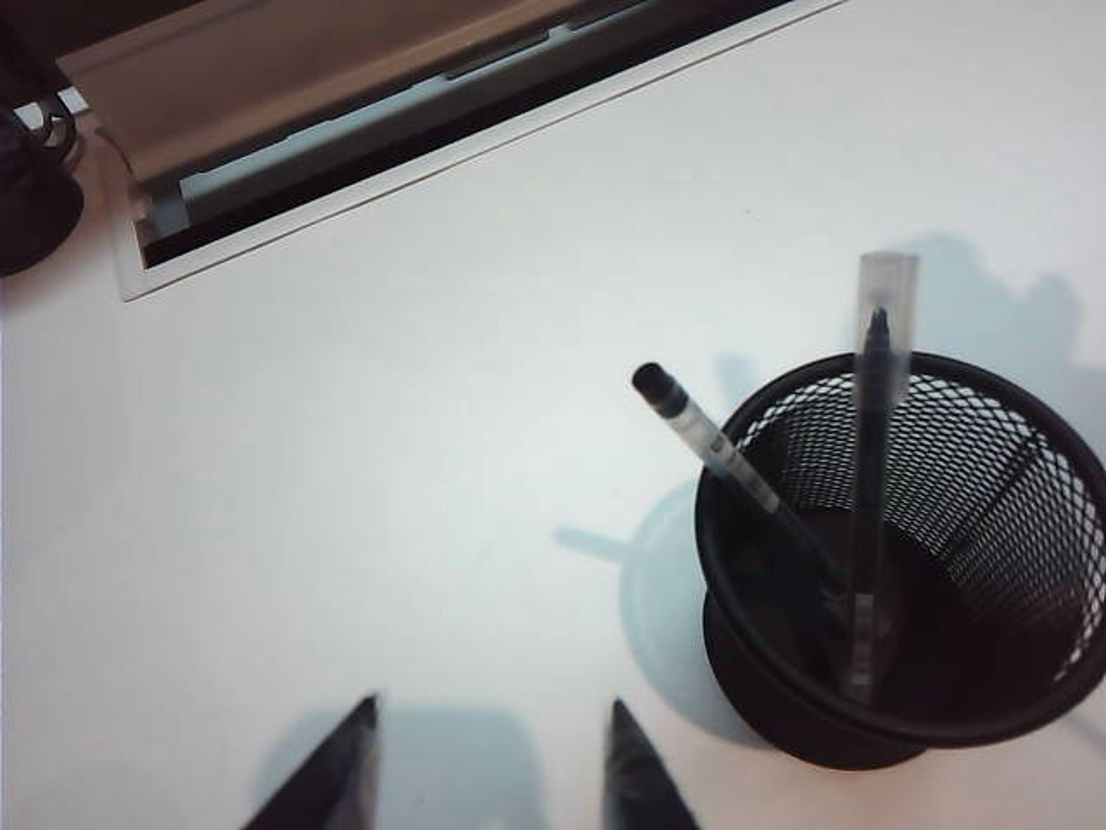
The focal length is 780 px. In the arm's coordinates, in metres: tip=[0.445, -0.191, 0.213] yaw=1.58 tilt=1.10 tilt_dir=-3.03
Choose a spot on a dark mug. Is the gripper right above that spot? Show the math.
Dark mug: at (40, 194)
Spot straight below the gripper: below the image
Offset right in the image ≈ -0.278 m
Offset up in the image ≈ 0.278 m
Image right, in the arm's axes = (cos(yaw), sin(yaw)) = (cos(1.58), sin(1.58)) = (-0.009, 1.000)
Image up, in the arm's axes = (-sin(yaw), cos(yaw)) = (-1.000, -0.009)
Move = offset right * image right + offset up * image up = -0.278 * (-0.009, 1.000) + 0.278 * (-1.000, -0.009) = (-0.275, -0.281) m
New position = tip + move = (0.445, -0.191) + (-0.275, -0.281) = (0.170, -0.472) m
Length of the move = sqrt((-0.275)^2 + (-0.281)^2) = 0.393 m
Lined up (within 0.02 m)? 0.393 >= 0.02, so no
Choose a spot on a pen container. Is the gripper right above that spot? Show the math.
Pen container: at (992, 583)
Spot straight below the gripper: below the image
Offset right in the image ≈ 0.105 m
Offset up in the image ≈ 0.064 m
Image right, in the arm's axes = (cos(yaw), sin(yaw)) = (cos(1.58), sin(1.58)) = (-0.009, 1.000)
Image up, in the arm's axes = (-sin(yaw), cos(yaw)) = (-1.000, -0.009)
Move = offset right * image right + offset up * image up = 0.105 * (-0.009, 1.000) + 0.064 * (-1.000, -0.009) = (-0.065, 0.104) m
New position = tip + move = (0.445, -0.191) + (-0.065, 0.104) = (0.380, -0.087) m
Length of the move = sqrt((-0.065)^2 + 0.104^2) = 0.123 m
Lined up (within 0.02 m)? 0.123 >= 0.02, so no
